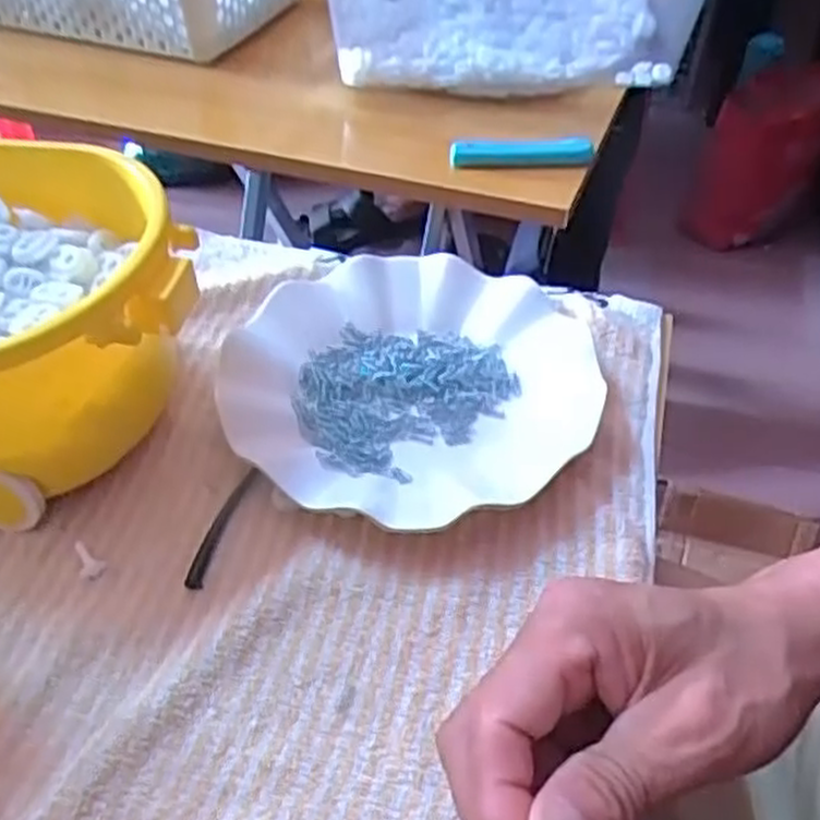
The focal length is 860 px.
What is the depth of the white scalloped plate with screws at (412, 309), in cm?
43.6
